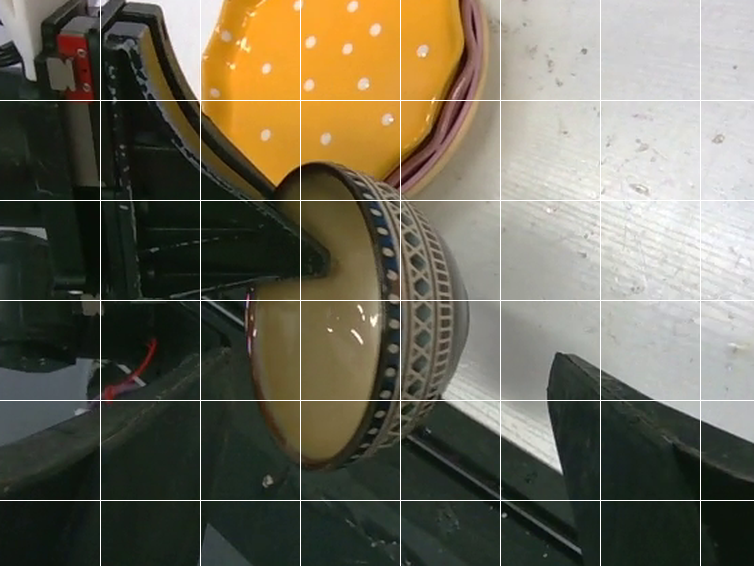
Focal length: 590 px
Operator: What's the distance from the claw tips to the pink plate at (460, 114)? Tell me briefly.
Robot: The straight-line distance between the gripper tips and the pink plate at (460, 114) is 229mm.
